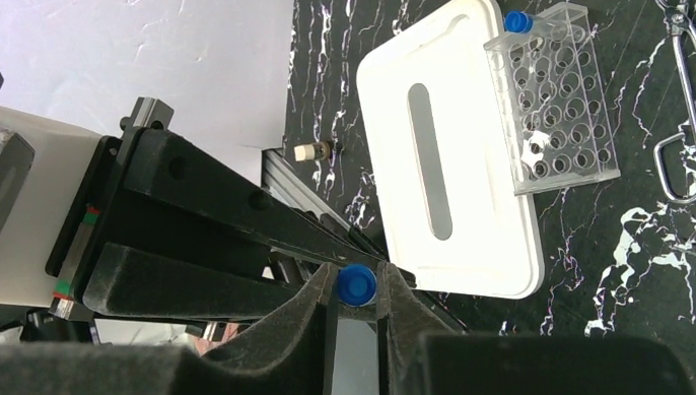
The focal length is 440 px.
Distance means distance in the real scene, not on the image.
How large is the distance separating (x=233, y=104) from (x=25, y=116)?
0.652 metres

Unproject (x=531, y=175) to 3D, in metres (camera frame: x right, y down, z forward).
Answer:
(0.163, -0.020, 0.382)

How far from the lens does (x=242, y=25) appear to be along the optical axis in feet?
2.367

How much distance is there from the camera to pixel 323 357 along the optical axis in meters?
0.097

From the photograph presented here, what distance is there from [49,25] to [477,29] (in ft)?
1.762

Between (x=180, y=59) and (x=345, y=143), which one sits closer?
(x=345, y=143)

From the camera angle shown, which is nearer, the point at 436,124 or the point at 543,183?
the point at 543,183

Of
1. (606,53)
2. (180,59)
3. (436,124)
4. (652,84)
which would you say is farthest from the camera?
(180,59)

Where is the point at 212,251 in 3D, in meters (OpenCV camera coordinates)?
(-0.052, 0.021, 0.175)

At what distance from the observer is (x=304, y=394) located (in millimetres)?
74

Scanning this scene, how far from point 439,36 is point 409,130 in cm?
10.4

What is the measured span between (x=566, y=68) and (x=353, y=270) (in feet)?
0.982

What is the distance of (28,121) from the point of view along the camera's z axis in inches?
5.56

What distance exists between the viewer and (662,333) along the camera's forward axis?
0.310 meters

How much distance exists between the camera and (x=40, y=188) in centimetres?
14.3

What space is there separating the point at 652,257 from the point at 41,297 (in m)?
0.366

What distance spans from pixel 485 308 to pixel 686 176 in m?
0.234

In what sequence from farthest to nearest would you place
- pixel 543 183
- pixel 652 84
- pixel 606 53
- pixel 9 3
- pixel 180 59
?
pixel 180 59 > pixel 9 3 > pixel 543 183 > pixel 606 53 > pixel 652 84

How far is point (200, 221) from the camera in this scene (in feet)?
0.554

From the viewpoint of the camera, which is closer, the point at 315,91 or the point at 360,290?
the point at 360,290

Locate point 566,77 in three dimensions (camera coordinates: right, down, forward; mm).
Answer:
(176, -96, 344)

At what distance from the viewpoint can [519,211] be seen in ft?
1.272

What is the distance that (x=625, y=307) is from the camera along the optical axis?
13.07 inches
